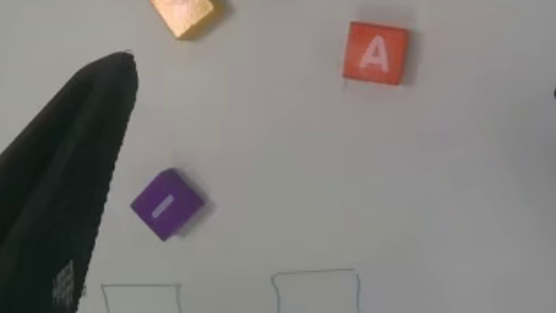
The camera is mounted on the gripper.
If the image were rotated 180 degrees, which side of the orange block at (x=373, y=50) would the yellow block at (x=182, y=0) be on, left or right?
(A) left
(B) right
B
Is the orange block at (x=373, y=50) lost if only the left half of the frame is kept?
(A) yes
(B) no
A
